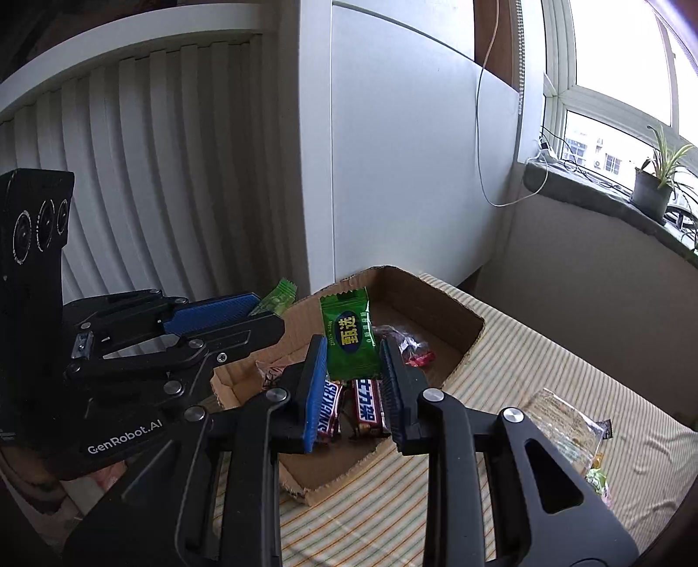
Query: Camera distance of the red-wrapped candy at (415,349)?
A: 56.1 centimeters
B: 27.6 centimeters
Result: B: 27.6 centimeters
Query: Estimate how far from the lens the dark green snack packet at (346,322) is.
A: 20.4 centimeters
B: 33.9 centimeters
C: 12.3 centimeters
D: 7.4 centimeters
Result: C: 12.3 centimeters
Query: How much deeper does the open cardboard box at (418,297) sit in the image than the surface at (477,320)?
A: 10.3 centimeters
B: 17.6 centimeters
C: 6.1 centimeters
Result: C: 6.1 centimeters
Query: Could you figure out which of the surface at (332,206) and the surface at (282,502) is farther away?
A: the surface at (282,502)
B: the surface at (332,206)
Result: B: the surface at (332,206)
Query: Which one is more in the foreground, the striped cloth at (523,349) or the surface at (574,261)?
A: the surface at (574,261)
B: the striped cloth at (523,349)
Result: B: the striped cloth at (523,349)
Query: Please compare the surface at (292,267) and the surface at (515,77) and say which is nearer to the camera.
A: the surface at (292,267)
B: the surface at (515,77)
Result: A: the surface at (292,267)
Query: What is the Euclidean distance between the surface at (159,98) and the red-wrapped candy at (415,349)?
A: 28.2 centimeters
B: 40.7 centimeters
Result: B: 40.7 centimeters
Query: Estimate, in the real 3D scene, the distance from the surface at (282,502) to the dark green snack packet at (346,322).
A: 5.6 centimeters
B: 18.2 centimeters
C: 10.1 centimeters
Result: B: 18.2 centimeters
